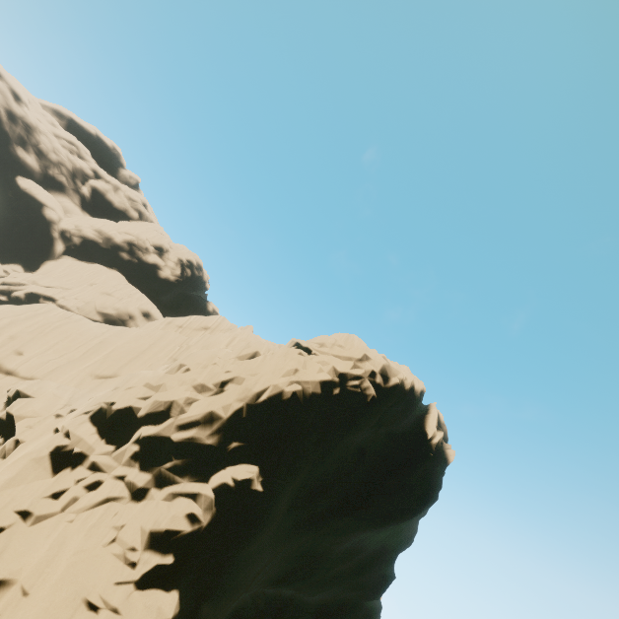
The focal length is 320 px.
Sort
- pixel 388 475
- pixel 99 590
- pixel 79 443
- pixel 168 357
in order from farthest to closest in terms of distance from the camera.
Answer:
pixel 168 357 → pixel 388 475 → pixel 79 443 → pixel 99 590

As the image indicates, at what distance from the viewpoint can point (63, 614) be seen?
10.3 m

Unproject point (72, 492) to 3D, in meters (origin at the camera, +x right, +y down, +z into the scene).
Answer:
(-10.92, 8.47, 14.53)

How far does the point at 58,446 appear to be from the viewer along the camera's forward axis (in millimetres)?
15759

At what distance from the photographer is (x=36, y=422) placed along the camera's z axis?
1702 cm

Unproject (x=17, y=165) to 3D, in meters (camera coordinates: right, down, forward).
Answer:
(-70.16, -34.52, 76.41)

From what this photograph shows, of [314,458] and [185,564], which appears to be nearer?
[185,564]

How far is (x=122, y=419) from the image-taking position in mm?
16741

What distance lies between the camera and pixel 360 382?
18809 mm

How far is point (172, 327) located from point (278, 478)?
28914 millimetres

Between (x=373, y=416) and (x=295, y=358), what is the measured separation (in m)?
6.26

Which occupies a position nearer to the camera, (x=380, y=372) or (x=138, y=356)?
(x=380, y=372)

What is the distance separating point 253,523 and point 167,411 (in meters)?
6.81

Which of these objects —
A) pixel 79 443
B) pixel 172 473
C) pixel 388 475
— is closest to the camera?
pixel 172 473

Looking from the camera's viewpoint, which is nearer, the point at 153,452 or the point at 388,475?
the point at 153,452

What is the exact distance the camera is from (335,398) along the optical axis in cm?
1793

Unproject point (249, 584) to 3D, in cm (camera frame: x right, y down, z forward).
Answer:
(-309, 1433, 1631)

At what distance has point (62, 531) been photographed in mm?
13151

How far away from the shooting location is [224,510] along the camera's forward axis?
1387 centimetres

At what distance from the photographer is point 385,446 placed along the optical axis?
67.6 ft

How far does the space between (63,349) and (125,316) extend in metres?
50.0

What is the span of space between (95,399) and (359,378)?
15.2m

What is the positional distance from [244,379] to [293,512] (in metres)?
7.22
